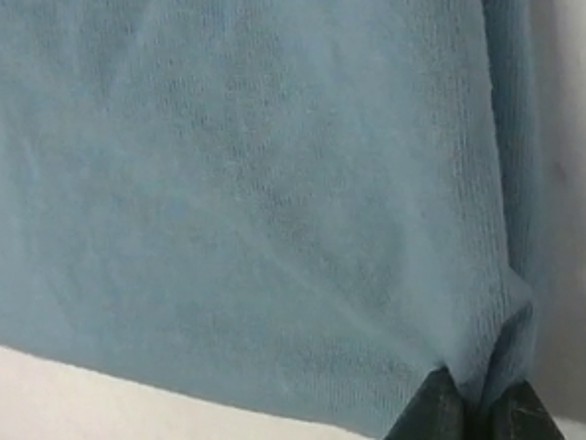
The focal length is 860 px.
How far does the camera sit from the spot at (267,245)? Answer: 16.1 centimeters
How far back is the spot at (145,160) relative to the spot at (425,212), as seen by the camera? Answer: 4.4 centimeters
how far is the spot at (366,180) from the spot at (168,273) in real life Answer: 5.9 centimeters
